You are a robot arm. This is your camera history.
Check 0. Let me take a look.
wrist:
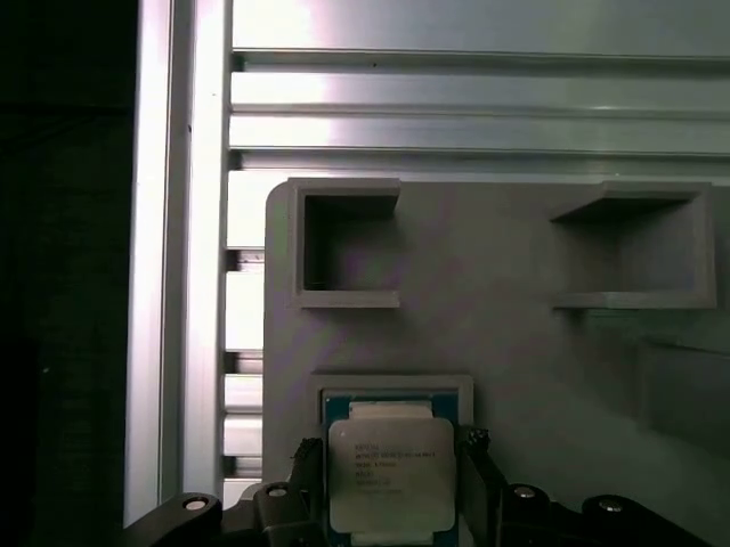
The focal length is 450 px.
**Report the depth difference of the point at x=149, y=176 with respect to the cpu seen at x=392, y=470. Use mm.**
28 mm

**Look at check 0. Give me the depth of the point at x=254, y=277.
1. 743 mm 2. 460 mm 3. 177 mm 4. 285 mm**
3.

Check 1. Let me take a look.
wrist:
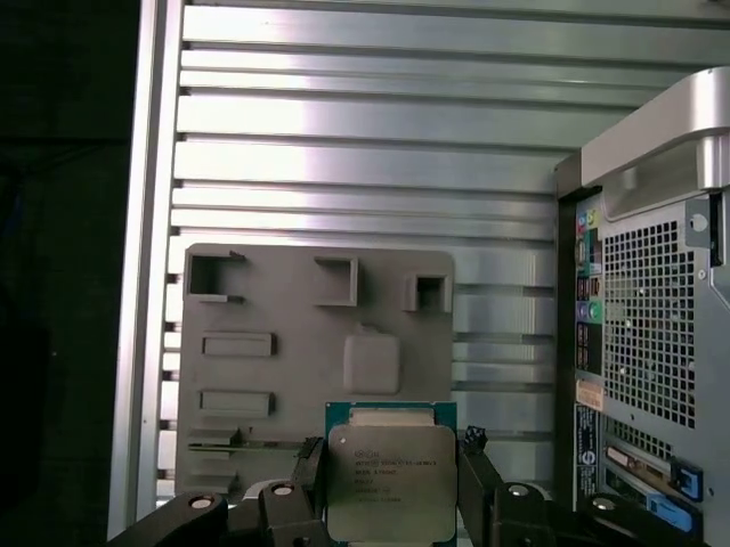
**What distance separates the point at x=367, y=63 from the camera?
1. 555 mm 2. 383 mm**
2.

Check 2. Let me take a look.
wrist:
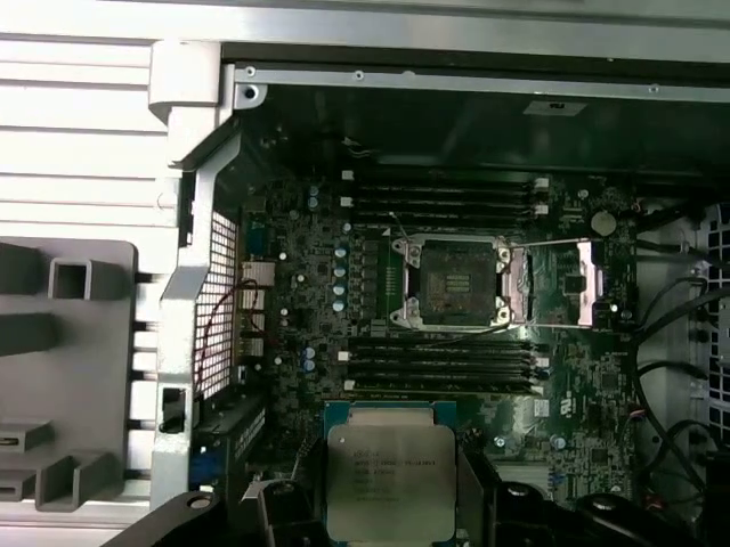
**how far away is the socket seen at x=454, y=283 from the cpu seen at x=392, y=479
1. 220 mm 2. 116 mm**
1.

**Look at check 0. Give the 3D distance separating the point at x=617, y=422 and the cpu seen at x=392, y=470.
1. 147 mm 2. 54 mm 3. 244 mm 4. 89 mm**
4.

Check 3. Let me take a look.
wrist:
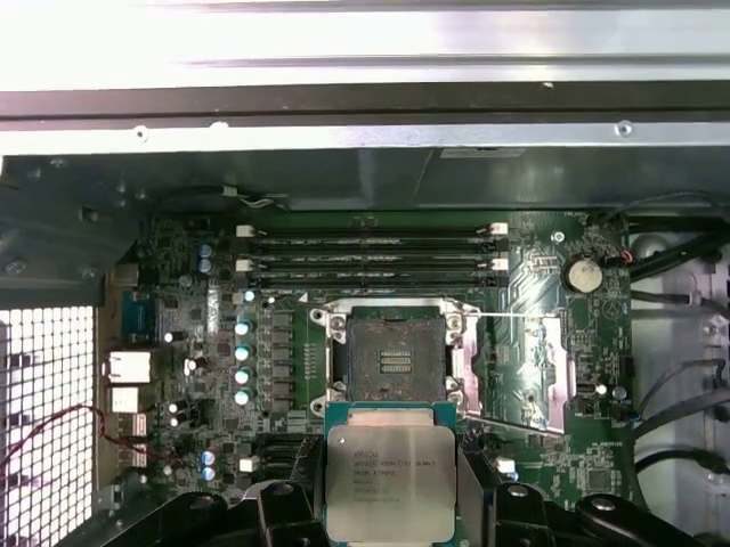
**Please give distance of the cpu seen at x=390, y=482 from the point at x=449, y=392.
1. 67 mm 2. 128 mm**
2.

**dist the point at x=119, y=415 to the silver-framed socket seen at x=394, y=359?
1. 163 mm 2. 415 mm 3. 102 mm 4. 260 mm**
1.

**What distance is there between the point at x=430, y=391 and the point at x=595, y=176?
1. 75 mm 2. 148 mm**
2.

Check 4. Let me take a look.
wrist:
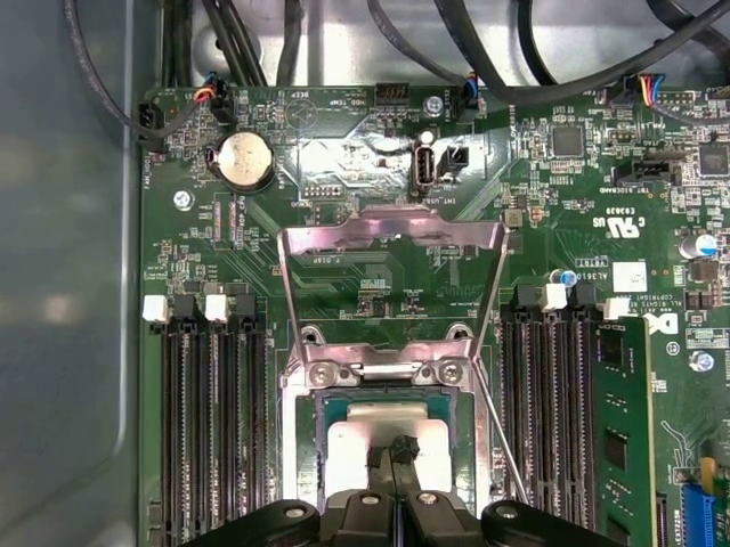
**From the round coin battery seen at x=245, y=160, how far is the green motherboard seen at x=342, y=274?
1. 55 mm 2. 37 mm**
1.

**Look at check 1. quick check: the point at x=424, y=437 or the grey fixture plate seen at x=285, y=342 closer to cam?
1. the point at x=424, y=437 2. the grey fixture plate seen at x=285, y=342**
1.

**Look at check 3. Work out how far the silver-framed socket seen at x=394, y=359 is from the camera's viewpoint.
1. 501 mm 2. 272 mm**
2.

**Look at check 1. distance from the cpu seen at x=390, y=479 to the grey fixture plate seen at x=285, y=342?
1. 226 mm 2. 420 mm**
1.

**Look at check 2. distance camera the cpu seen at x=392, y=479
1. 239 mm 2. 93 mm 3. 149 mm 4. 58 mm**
3.

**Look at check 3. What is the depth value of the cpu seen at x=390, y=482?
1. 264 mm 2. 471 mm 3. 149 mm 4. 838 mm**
3.

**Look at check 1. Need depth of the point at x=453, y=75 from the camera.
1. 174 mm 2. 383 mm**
2.

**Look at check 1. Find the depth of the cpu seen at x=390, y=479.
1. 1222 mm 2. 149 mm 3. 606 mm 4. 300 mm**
2.

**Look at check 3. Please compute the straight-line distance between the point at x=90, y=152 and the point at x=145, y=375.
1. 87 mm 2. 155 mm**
2.

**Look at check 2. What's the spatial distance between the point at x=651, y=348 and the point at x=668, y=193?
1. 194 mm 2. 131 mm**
2.

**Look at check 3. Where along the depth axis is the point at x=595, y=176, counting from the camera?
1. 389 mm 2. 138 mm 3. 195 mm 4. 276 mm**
3.

